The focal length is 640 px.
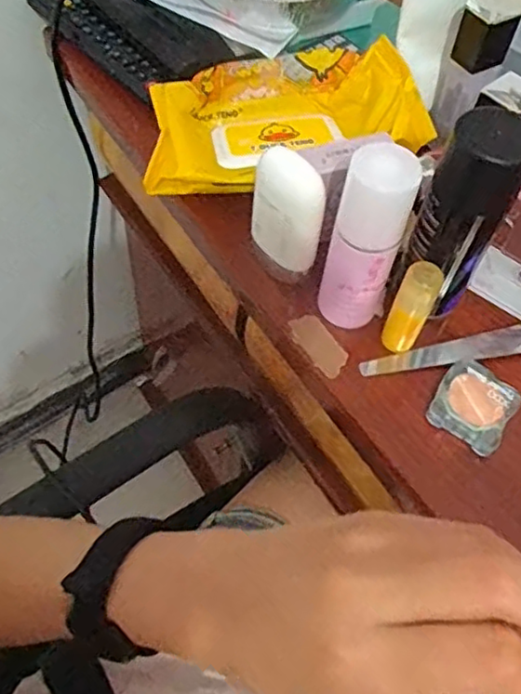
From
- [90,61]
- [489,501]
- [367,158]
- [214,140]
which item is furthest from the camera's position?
[90,61]

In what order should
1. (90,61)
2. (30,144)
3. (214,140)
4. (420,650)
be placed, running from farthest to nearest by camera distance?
(30,144) > (90,61) > (214,140) > (420,650)

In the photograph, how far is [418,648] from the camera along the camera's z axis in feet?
0.645

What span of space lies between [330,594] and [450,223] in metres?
0.211

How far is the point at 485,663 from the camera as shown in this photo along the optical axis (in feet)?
0.621

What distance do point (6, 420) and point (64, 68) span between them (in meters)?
0.706

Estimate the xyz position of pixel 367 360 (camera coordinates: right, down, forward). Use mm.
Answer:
(66, 7, 398)

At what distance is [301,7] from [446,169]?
226mm

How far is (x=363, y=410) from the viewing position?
393 mm

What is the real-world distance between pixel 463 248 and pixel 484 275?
92 millimetres

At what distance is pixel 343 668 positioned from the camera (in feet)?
0.671

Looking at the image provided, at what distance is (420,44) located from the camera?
1.473 feet

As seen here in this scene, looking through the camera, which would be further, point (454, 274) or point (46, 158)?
point (46, 158)

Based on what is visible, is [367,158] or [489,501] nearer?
[367,158]

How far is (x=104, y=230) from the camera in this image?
0.883 meters

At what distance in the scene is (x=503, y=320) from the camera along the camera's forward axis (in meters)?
0.414

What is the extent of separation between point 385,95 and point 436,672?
0.386 metres

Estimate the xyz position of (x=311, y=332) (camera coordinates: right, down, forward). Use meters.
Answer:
(0.032, -0.011, 0.406)

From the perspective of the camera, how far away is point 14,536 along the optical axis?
374mm

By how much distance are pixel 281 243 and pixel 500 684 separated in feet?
0.831

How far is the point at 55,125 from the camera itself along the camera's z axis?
28.46 inches

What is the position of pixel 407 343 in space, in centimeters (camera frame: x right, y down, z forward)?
(9.0, -0.4, 39.5)
